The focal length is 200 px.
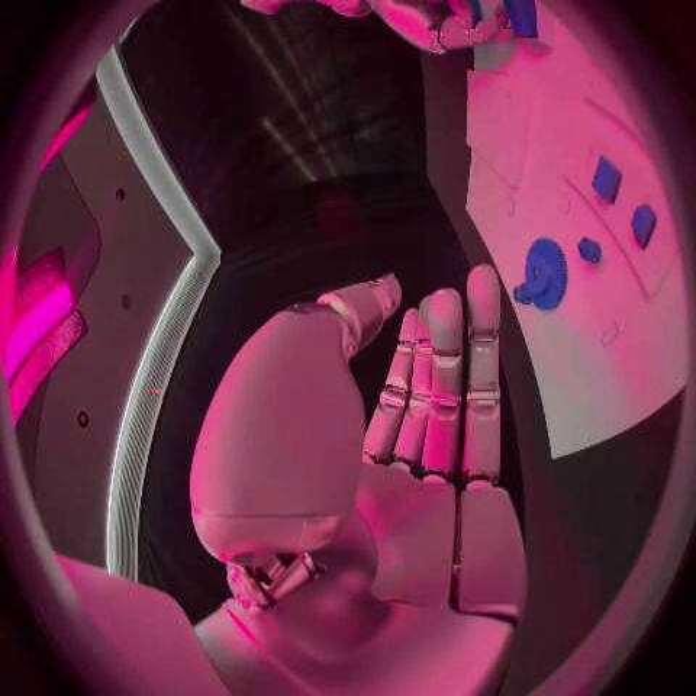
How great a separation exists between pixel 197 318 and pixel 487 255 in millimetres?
1613

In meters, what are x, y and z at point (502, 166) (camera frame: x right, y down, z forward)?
(0.200, -0.191, 0.170)

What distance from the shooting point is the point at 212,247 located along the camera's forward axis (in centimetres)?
146.5

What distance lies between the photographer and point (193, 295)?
1200mm

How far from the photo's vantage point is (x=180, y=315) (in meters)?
1.078

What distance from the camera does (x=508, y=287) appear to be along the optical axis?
0.757 ft

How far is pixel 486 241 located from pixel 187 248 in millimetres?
1920

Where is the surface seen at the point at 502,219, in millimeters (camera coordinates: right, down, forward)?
(217, -146, 209)

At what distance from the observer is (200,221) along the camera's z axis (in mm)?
1388

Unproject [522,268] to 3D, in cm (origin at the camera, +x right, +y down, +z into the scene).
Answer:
(21.6, -7.9, 18.4)

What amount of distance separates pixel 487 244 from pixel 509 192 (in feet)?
0.361

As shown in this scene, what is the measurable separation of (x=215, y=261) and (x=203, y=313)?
0.549m

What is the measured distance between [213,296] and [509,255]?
1590 mm

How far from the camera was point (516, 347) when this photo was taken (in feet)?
0.759

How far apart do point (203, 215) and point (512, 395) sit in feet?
7.575

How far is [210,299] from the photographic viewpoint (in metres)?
1.212

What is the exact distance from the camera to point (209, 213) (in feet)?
4.670

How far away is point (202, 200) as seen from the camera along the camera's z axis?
1330mm
